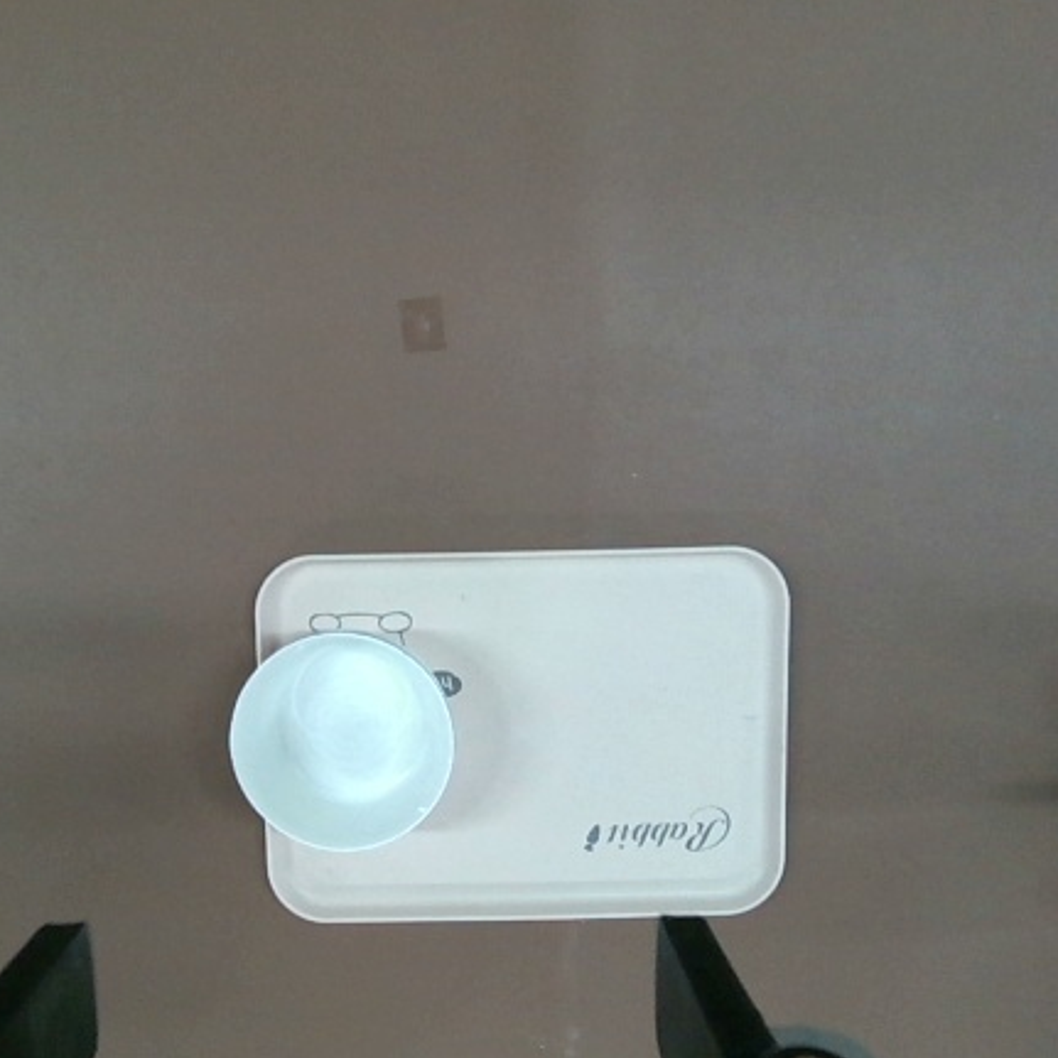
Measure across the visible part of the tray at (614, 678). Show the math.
Real span ≈ 22.0 cm
Opposite edges: (520, 554), (527, 920)
Apparent span = √((527 - 520)² + (920 - 554)²) = 366 px
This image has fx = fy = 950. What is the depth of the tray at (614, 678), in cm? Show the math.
Distance from the camera = focal length × real span / apparent span = 950 × 22.0 / 366 = 57.1 cm
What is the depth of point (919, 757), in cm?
56.0
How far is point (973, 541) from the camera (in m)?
0.545
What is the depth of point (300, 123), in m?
0.526
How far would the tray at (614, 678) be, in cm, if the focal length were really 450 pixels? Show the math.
Distance from the camera = focal length × real span / apparent span = 450 × 22.0 / 366 = 27.0 cm
